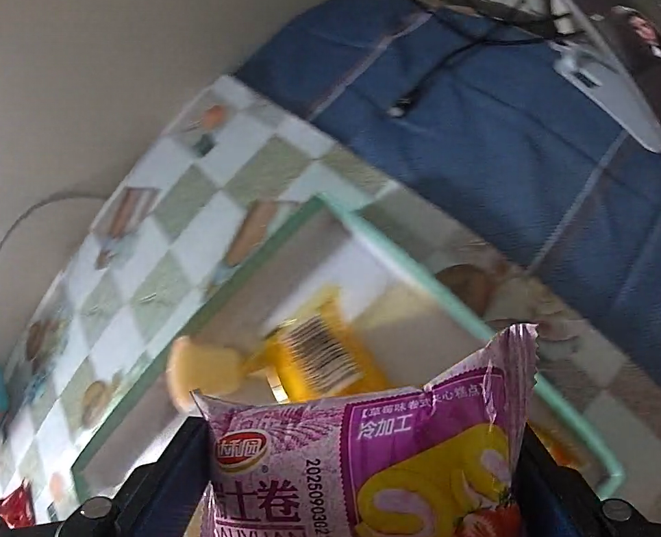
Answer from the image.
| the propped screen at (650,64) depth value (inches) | 6.9 |
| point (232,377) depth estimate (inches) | 9.8 |
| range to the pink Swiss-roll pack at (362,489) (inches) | 3.2 |
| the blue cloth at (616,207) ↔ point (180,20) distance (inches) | 17.3 |
